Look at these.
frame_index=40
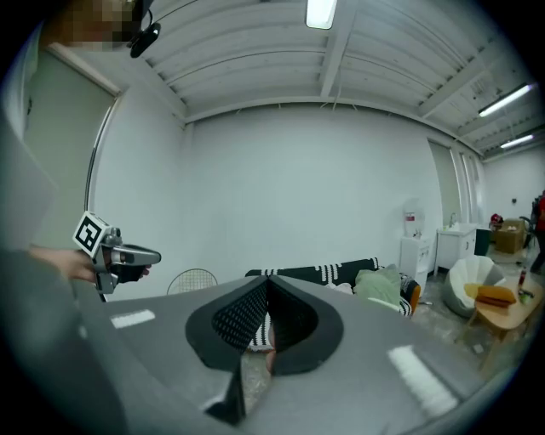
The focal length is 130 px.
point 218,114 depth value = 1.69 metres
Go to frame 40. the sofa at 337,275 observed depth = 1.42 metres
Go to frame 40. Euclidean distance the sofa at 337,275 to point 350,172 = 1.36 metres
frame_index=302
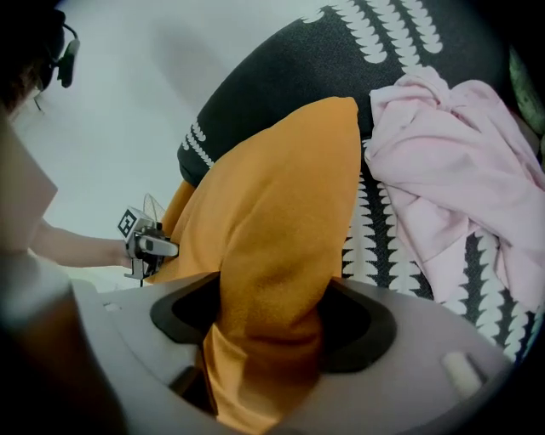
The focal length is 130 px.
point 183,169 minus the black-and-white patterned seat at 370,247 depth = 0.43 metres
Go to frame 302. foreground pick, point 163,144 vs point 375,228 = Point 375,228
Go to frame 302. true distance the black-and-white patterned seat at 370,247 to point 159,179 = 1.28 metres
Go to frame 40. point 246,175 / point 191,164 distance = 0.90 metres
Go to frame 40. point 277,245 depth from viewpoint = 1.57 metres
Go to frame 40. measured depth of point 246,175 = 1.62 metres
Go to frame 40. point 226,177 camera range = 1.64 metres
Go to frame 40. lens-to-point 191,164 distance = 1.69 metres
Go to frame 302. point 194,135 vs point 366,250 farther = Point 194,135
